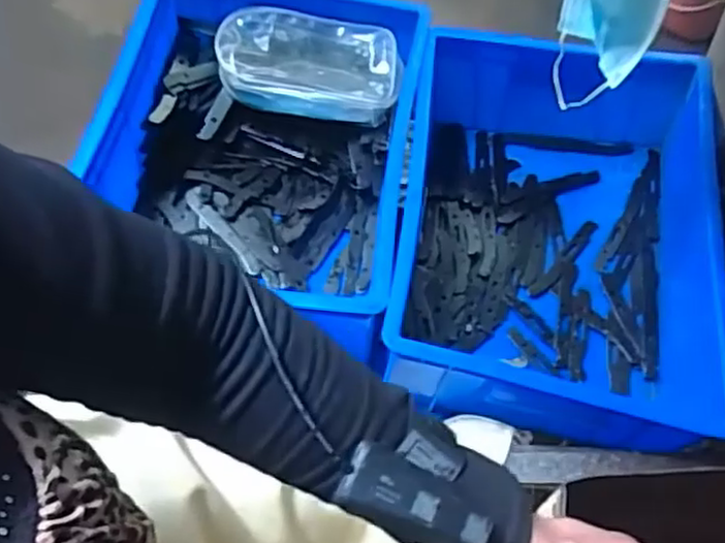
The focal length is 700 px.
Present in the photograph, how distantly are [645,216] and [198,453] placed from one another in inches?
21.91

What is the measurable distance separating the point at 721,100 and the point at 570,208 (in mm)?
192

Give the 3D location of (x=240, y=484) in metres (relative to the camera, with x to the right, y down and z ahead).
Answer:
(-0.092, 0.163, 0.533)

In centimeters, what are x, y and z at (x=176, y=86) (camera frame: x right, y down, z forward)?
(-19.7, -19.7, 77.7)

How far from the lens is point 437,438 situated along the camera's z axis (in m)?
0.368

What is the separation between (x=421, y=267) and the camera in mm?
751

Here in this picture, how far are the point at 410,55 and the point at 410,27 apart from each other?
29mm

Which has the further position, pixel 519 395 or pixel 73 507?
pixel 519 395

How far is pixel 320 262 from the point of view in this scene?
2.485ft

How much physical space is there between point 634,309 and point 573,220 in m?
0.128

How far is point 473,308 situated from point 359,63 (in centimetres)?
30.1

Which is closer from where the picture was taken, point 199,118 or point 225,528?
point 225,528

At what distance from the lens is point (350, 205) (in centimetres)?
79.5

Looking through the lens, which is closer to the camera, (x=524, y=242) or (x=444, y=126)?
(x=524, y=242)

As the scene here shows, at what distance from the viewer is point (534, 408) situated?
589 millimetres

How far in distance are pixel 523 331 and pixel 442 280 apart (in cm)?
10.1

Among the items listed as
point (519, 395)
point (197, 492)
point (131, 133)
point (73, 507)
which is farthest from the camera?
point (131, 133)

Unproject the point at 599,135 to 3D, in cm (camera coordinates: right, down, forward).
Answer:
(28.4, -16.1, 84.0)

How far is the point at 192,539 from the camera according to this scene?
0.476 m

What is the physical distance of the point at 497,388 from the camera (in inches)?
23.08

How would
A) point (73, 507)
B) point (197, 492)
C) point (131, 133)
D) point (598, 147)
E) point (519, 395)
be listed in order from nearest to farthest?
point (73, 507), point (197, 492), point (519, 395), point (131, 133), point (598, 147)

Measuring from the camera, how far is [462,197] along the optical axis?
80.5 cm

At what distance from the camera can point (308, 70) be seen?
2.529ft
